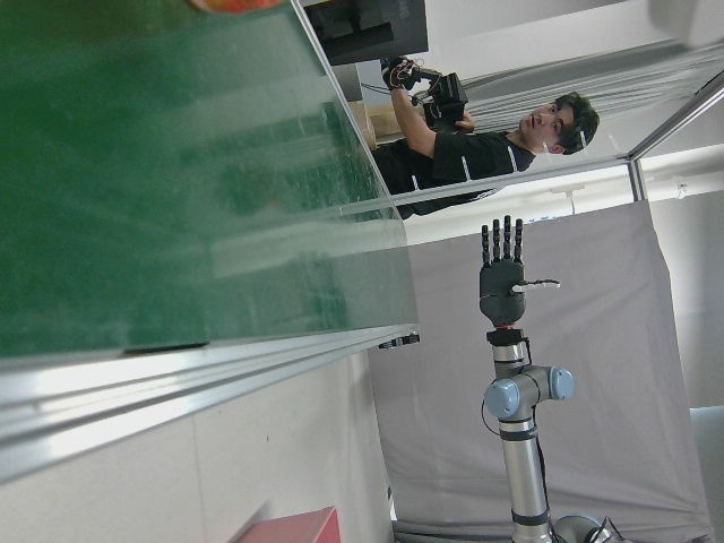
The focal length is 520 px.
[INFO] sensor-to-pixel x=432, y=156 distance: 1.9 metres.
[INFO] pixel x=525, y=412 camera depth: 1.1 metres.
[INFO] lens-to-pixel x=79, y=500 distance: 0.4 metres.
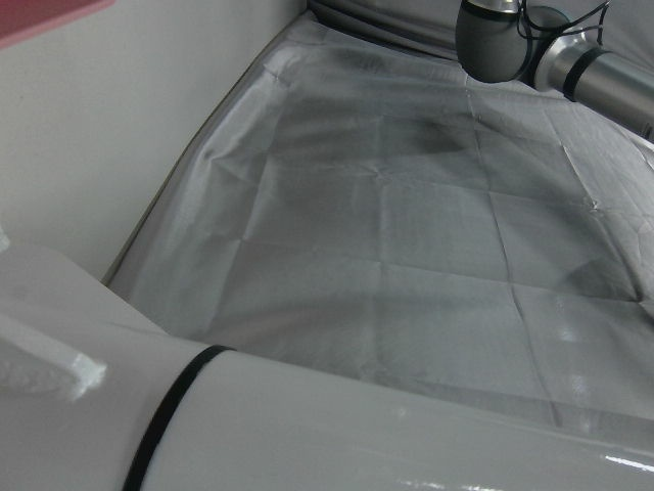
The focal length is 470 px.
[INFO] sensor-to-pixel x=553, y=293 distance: 0.6 metres.
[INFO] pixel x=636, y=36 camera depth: 1.1 metres.
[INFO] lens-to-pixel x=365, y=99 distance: 0.9 metres.
